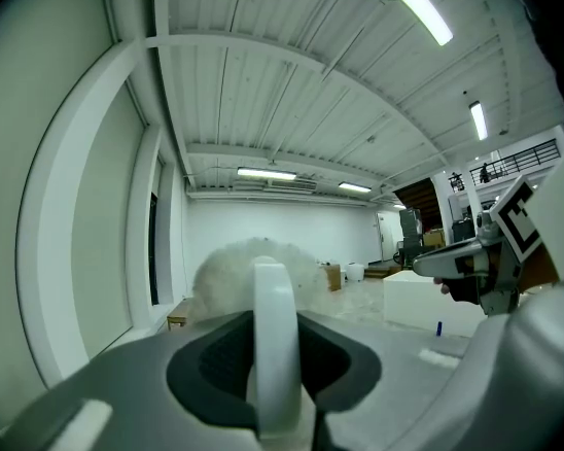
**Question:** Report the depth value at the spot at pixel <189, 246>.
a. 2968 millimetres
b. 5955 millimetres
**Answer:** a

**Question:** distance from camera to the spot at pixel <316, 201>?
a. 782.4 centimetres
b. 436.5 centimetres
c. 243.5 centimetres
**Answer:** b

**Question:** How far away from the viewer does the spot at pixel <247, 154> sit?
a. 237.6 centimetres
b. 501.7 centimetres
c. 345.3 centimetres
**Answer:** a

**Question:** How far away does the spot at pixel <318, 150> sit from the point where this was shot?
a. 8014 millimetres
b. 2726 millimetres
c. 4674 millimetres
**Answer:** b

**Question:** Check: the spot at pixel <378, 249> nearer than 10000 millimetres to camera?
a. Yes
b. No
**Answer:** a

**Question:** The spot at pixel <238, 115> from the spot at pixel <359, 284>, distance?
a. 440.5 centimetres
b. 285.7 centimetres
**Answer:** a

